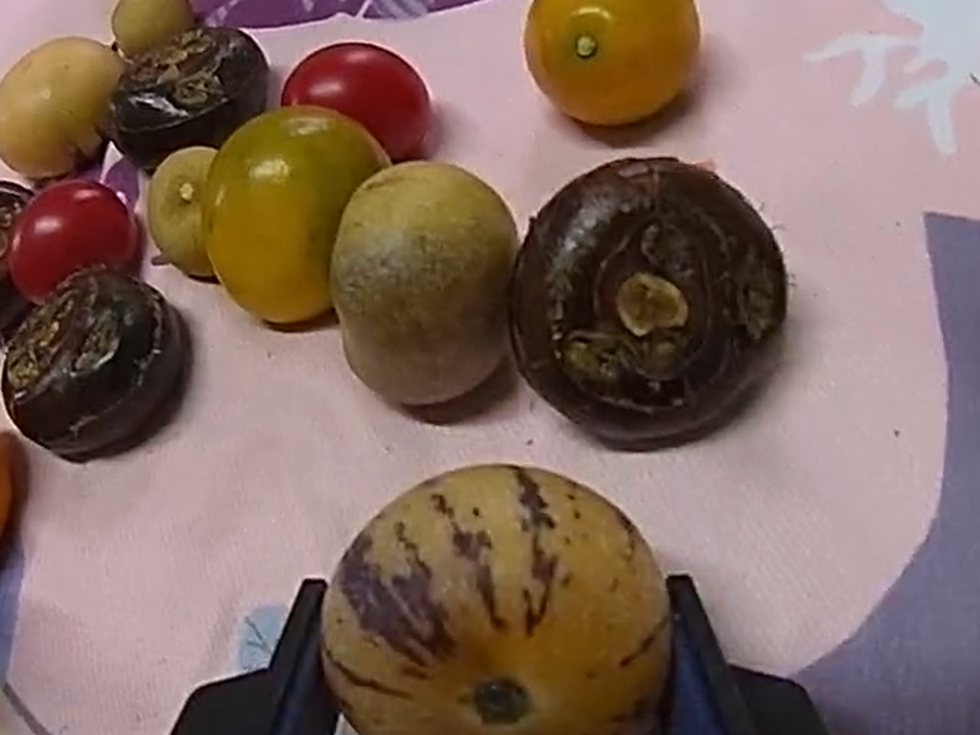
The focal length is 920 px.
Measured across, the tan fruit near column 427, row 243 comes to 28 millimetres.
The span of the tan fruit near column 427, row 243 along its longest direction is 40 millimetres.
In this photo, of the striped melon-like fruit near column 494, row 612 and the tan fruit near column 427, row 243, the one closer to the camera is the striped melon-like fruit.
